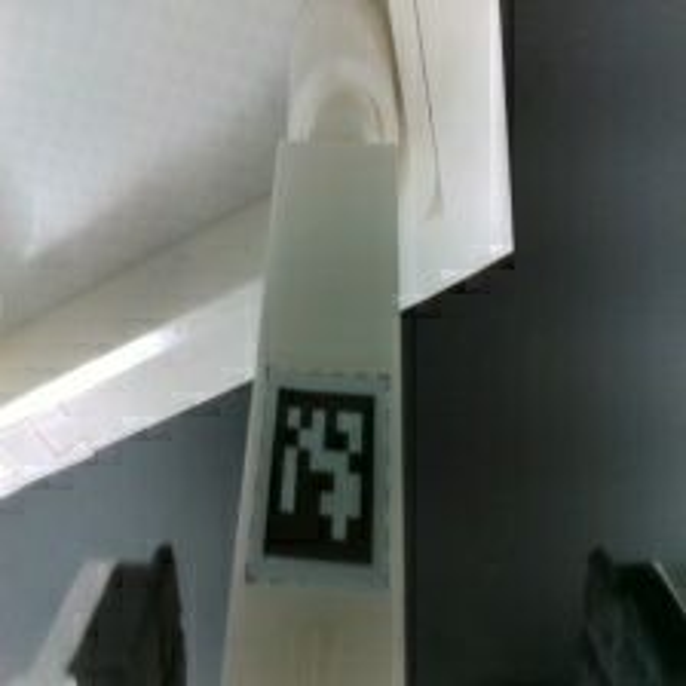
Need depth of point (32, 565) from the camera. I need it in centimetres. 29.5 cm
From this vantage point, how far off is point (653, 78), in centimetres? 17.3 cm
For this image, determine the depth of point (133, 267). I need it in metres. 0.193 m
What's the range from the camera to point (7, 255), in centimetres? 18.8 cm
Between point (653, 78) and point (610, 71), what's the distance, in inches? 0.7 in
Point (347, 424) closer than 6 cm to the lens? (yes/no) No
